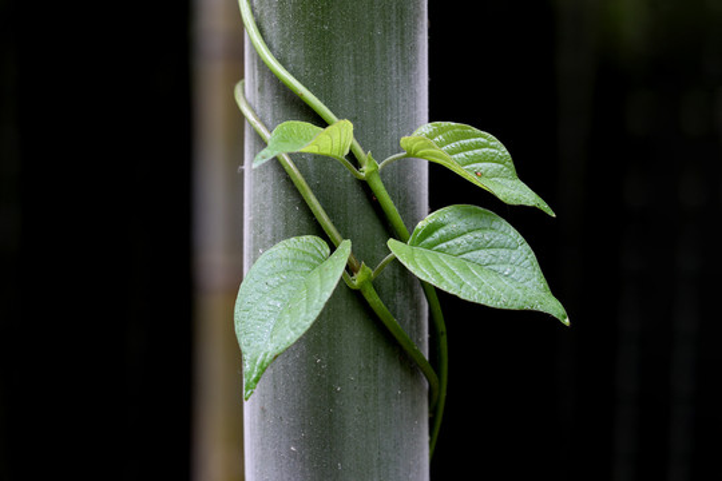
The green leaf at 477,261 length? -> About 8.0 centimetres.
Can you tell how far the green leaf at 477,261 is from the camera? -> About 44.6 centimetres.
